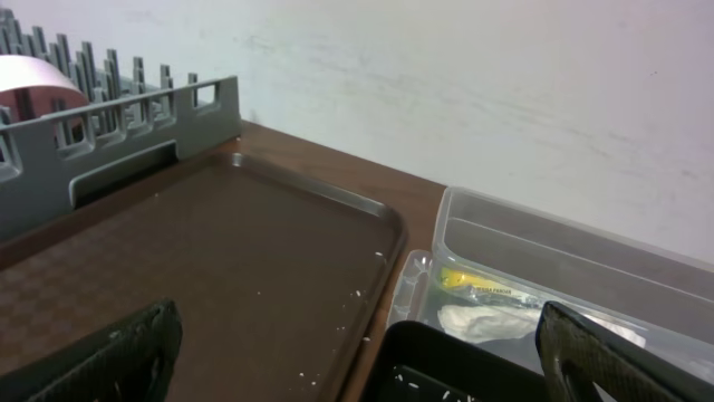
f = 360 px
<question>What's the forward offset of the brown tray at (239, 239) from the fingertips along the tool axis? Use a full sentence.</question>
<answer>The brown tray at (239, 239) lies ahead of the gripper tips, along the gripper axis, by 0.256 m.</answer>
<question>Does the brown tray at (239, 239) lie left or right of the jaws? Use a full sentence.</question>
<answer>Aligning the TCP with the brown tray at (239, 239) requires a shift to the left.</answer>
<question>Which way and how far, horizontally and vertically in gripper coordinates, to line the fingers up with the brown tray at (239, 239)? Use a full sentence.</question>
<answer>Aligning the claw with the brown tray at (239, 239) in the gripper's frame takes 0.122 m left and 0.125 m down.</answer>
